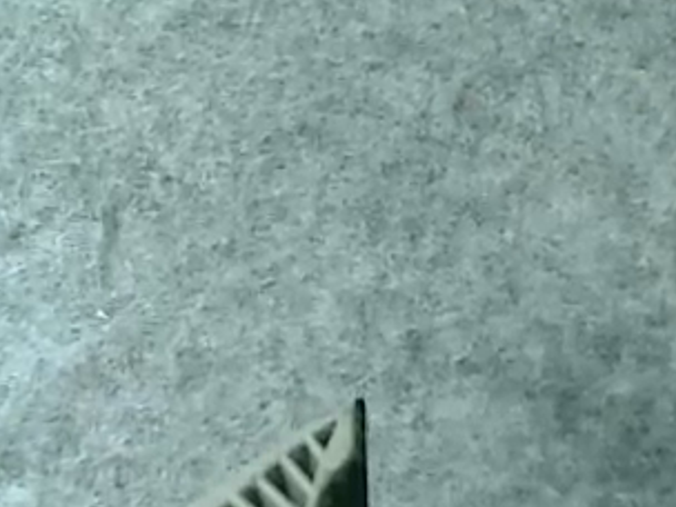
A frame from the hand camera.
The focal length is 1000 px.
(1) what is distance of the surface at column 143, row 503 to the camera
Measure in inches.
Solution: about 7.6 in
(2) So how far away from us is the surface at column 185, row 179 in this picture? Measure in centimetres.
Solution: about 21.0 cm
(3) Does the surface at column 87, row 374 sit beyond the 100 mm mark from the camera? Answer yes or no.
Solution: yes
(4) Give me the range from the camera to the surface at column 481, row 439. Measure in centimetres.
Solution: about 17.9 cm
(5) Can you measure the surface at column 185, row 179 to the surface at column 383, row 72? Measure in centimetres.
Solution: about 4.5 cm
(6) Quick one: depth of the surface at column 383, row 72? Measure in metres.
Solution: about 0.204 m
